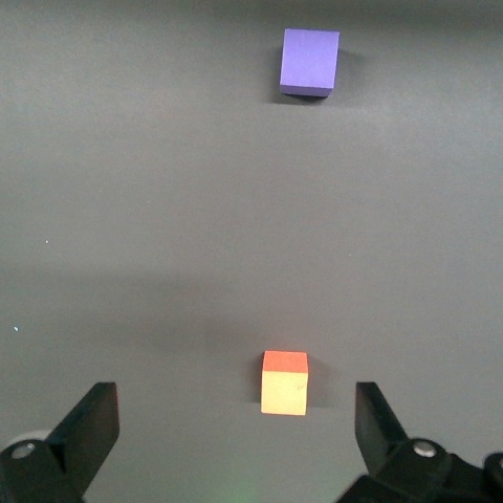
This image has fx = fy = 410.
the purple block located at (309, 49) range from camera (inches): 17.5
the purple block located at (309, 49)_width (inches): 2.4
